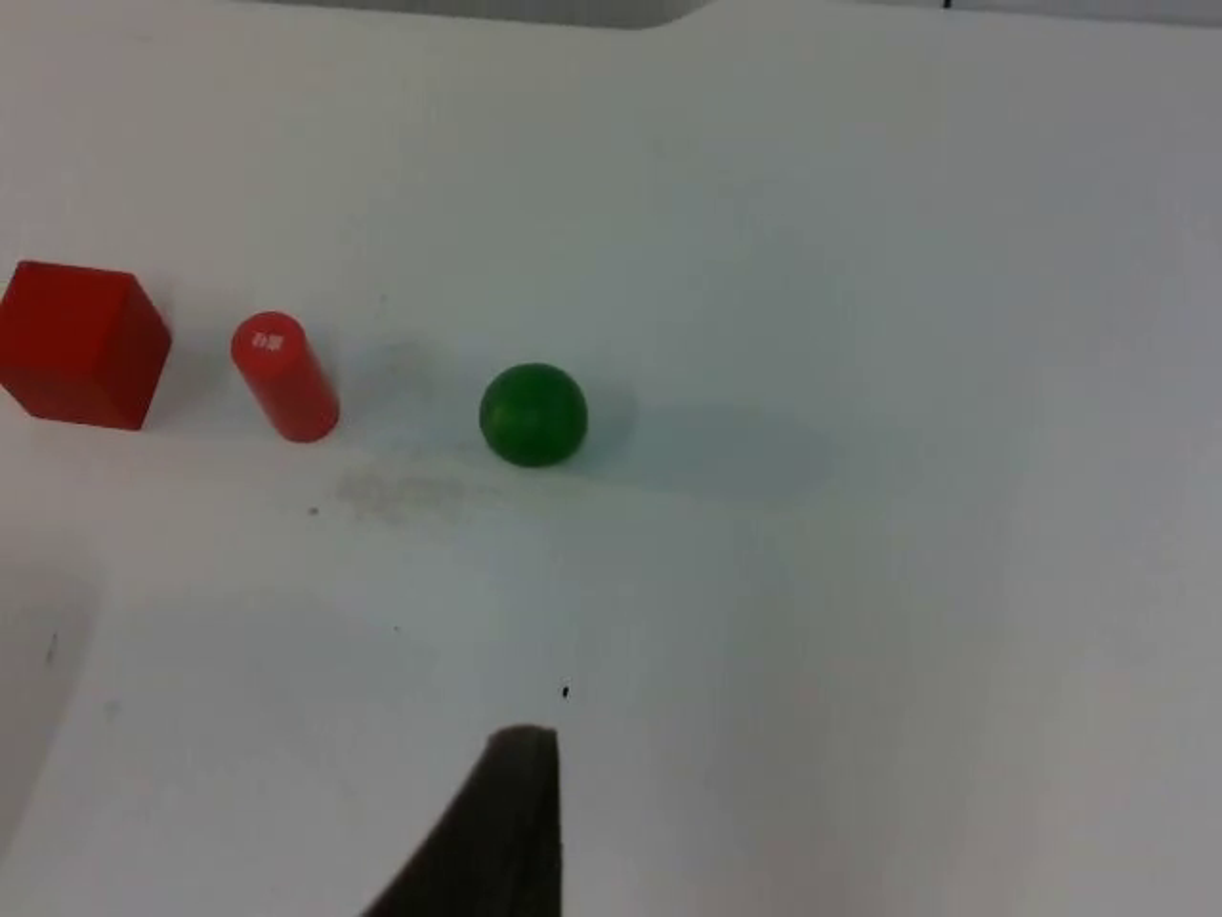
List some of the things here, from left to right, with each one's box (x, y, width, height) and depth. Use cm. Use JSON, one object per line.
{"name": "red cube", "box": [0, 262, 170, 168], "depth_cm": 46.3}
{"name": "red cylinder", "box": [231, 311, 109, 132], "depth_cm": 45.0}
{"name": "green ball", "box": [479, 363, 109, 105], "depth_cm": 46.4}

